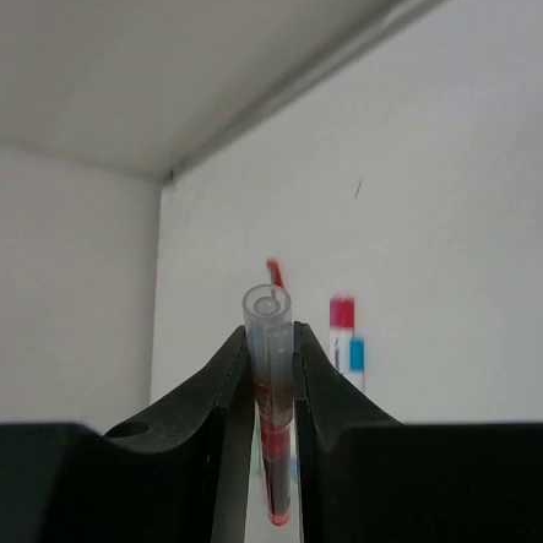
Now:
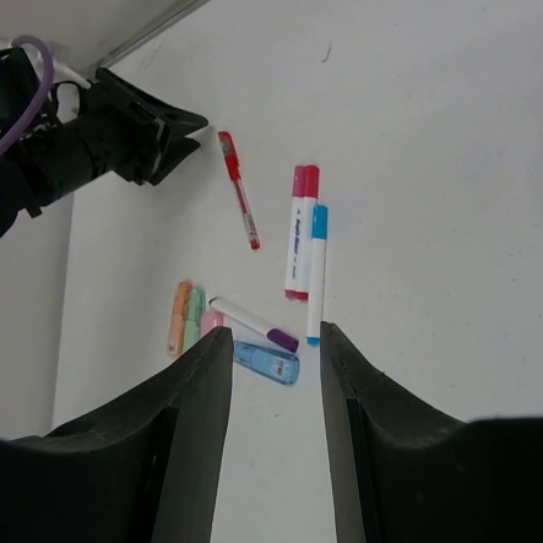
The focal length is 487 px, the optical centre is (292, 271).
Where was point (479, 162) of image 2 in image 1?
[495, 315]
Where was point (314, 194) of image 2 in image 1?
[350, 325]
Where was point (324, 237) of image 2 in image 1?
[361, 368]
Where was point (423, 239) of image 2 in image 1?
[448, 385]
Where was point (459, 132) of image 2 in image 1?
[475, 283]
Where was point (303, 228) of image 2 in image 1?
[342, 358]
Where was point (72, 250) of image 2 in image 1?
[156, 344]
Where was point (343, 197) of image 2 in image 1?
[376, 332]
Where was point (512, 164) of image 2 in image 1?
[526, 322]
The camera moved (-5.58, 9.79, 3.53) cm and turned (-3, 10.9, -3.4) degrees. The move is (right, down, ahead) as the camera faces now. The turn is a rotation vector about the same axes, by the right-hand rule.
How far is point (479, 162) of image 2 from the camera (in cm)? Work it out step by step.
Match in image 1: (495, 315)
Lens distortion: small
Without the rotation = (495, 315) rotated by (3, -10.9, 3.4) degrees = (391, 296)
Parallax in y = 296 − 162 = 134 px
Pixels from centre = 296 − 271 = 25 px
Depth = (focal length × move down − pixels from centre × move ahead) ÷ parallax = (487 × 9.79 − 25 × 3.53) ÷ 134 = (4767.73 − 88.25) ÷ 134 = 4679.48 ÷ 134 = 34.9 cm
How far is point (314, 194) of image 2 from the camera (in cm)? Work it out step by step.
Match in image 1: (350, 325)
Lens distortion: small
Without the rotation = (350, 325) rotated by (3, -10.9, 3.4) degrees = (254, 300)
Parallax in y = 300 − 194 = 106 px
Pixels from centre = 300 − 271 = 29 px
Depth = (focal length × move down − pixels from centre × move ahead) ÷ parallax = (487 × 9.79 − 29 × 3.53) ÷ 106 = (4767.73 − 102.37) ÷ 106 = 4665.36 ÷ 106 = 44.0 cm
